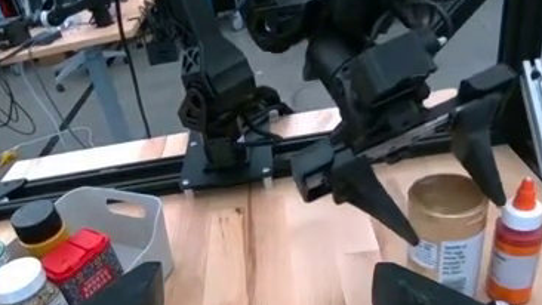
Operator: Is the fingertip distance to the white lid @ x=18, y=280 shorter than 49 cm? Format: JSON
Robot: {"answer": true}
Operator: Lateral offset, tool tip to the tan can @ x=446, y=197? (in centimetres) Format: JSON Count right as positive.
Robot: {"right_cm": 16.2}
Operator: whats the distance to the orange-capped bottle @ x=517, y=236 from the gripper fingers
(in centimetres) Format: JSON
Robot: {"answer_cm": 33.9}
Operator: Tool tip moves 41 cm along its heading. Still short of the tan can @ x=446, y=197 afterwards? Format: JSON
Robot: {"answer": false}
